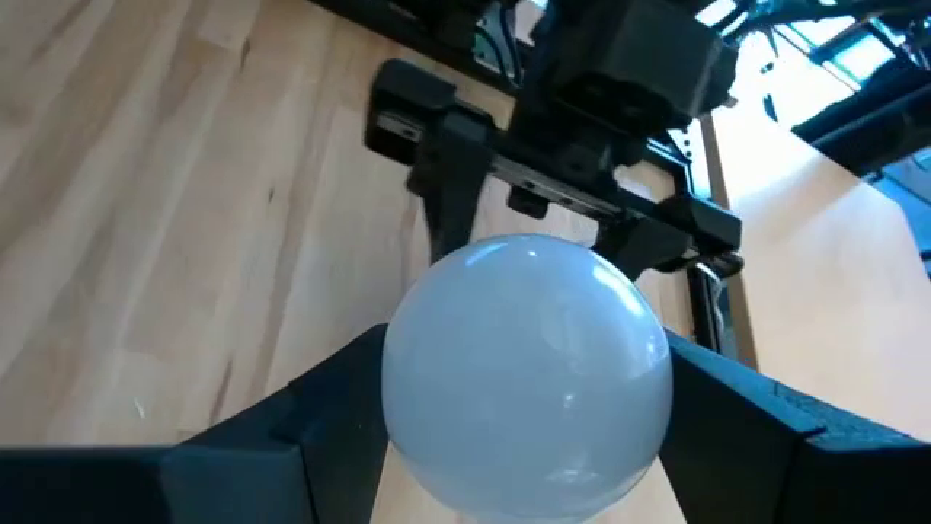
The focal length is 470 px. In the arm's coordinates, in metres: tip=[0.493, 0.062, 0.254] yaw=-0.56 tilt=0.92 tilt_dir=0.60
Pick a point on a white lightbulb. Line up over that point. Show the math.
White lightbulb: pixel (525, 363)
Where the gripper would land: (519, 343)
Gap right in the image ≈ -0.015 m
Gap up in the image ≈ -0.012 m
Image right, in the arm's axes = (cos(yaw), sin(yaw)) = (cos(-0.56), sin(-0.56)) = (0.847, -0.531)
Image up, in the arm's axes = (-sin(yaw), cos(yaw)) = (0.531, 0.847)
Move = gap right × image right + gap up × image up = -0.015 × (0.847, -0.531) + (-0.012) × (0.531, 0.847) = (-0.019, -0.002) m
Target = tip + move = (0.493, 0.062) + (-0.019, -0.002) = (0.474, 0.060) m
Distance to move = √((-0.019)² + (-0.002)²) = 0.019 m
Lined up before moving (within 0.02 m)? 0.019 < 0.02, so yes
